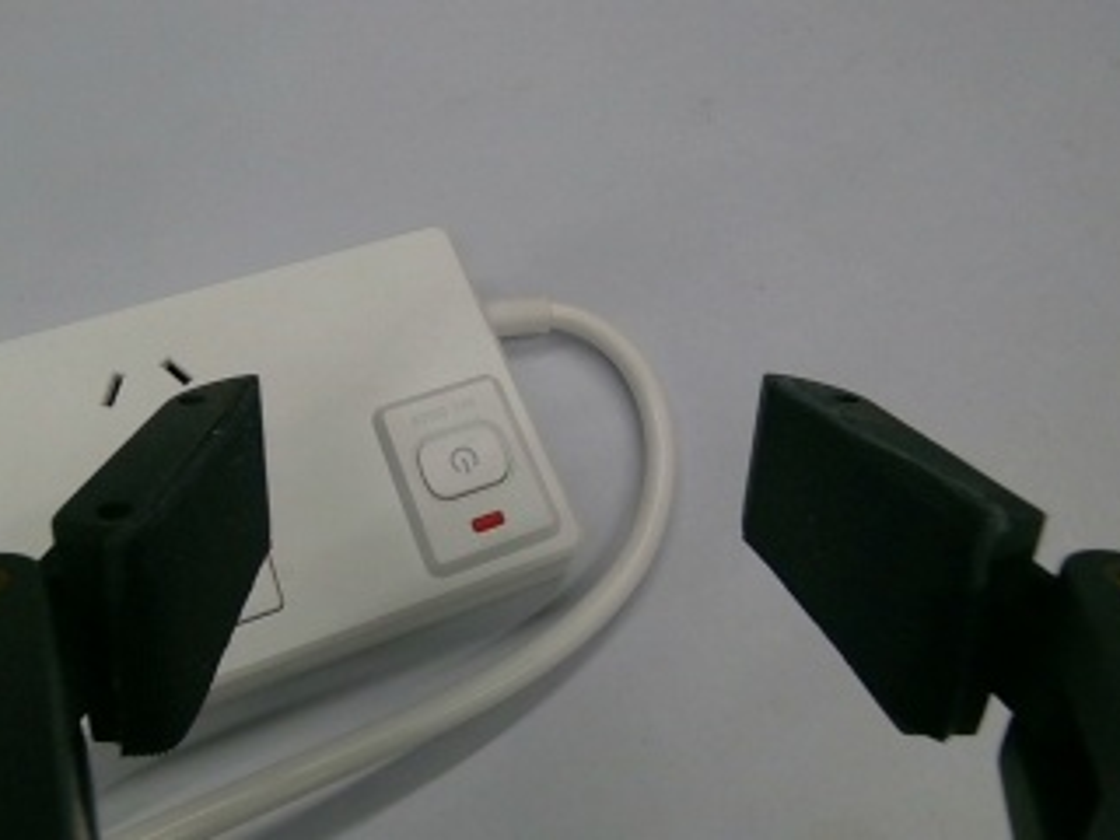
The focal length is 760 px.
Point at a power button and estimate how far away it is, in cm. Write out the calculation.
Pixel: (460, 456)
Edge pixels: (426, 473), (502, 447)
Apparent span = √((502 - 426)² + (473 - 447)²) = 80 px
Real span ≈ 1.7 cm
Distance = focal length × real span / apparent span = 760 × 1.7 / 80 = 16.1 cm
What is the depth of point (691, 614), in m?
0.176
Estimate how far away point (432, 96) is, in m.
0.230
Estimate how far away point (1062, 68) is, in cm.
25.5
